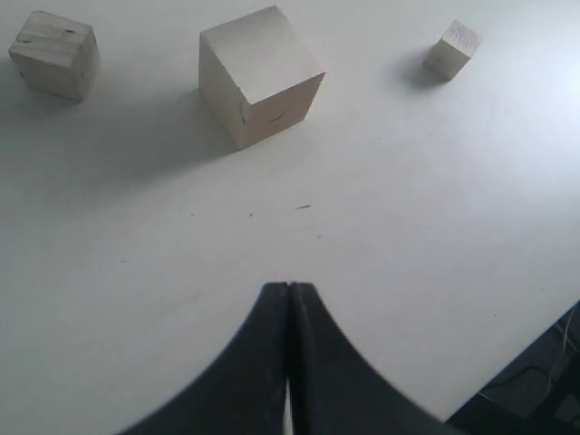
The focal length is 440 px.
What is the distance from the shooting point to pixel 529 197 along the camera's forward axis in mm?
477

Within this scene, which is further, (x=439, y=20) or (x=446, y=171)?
(x=439, y=20)

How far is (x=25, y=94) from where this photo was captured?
1.332 ft

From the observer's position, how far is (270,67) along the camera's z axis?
1.224 ft

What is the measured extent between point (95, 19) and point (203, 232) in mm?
247

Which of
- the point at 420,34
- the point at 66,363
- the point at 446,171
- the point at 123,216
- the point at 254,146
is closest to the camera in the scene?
the point at 66,363

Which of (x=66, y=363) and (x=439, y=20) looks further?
(x=439, y=20)

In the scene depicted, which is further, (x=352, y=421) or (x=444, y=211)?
(x=444, y=211)

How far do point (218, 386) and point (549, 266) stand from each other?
46.8 cm

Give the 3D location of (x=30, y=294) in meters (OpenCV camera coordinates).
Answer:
(-0.198, 0.074, 0.346)

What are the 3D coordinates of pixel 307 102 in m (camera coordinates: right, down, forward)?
(0.018, -0.089, 0.422)

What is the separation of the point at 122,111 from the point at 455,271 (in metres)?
0.348

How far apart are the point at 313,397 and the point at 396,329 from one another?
0.349 m

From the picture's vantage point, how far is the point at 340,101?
47.4 cm

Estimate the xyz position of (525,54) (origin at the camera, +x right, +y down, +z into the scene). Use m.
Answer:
(0.293, -0.176, 0.557)

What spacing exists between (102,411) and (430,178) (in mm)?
357

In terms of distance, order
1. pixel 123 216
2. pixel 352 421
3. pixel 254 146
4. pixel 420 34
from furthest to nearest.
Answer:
pixel 420 34 → pixel 254 146 → pixel 123 216 → pixel 352 421

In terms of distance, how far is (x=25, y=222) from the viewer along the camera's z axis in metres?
0.365

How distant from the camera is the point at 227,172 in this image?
0.417 m

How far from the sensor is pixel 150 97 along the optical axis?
0.430 metres

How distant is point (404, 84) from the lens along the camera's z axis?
1.643 ft

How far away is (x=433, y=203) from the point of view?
1.477 feet

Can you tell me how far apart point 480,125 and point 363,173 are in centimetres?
15.9
